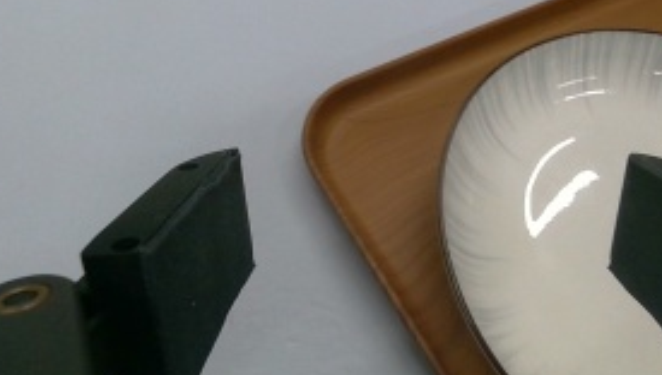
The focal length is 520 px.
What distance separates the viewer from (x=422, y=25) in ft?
0.837

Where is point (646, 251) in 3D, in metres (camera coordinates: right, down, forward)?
(0.060, 0.012, 0.092)

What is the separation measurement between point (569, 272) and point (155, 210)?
155mm

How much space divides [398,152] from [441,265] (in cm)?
5.2

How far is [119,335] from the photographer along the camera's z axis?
7.6cm

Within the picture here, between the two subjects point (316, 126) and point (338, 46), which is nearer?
point (316, 126)

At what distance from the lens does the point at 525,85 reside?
0.661 ft

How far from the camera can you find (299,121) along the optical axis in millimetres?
225

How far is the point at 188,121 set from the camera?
0.225 m

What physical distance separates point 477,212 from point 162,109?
13.6cm

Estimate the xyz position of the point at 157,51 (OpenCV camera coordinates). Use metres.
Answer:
(-0.076, -0.060, 0.244)

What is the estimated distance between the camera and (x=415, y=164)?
0.692 ft

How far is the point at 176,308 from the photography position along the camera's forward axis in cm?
8.0

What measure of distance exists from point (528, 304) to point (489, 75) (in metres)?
0.085

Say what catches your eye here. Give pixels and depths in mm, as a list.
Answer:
- round white ribbed plate [610,316]: 177 mm

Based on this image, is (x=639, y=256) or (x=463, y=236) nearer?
(x=639, y=256)

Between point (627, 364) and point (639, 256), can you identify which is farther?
point (627, 364)

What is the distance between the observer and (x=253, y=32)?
0.823 feet
